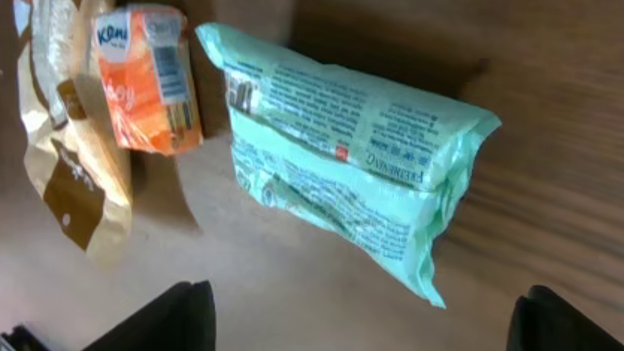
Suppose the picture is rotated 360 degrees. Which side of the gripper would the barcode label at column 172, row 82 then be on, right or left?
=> left
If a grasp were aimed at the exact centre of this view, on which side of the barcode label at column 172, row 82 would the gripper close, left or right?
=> right
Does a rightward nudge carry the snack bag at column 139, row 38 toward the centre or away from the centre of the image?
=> toward the centre
